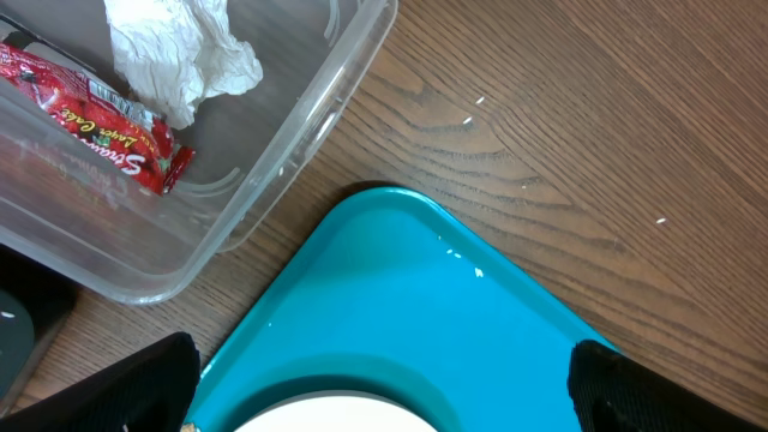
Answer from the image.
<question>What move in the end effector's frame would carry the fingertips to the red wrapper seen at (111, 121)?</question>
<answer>135 millimetres to the left / 31 millimetres up / 121 millimetres forward</answer>
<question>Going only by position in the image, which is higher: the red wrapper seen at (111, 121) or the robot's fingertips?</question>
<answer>The red wrapper seen at (111, 121)</answer>
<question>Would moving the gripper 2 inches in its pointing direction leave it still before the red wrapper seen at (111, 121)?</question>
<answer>Yes</answer>
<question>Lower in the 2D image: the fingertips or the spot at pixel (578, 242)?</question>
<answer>The fingertips</answer>
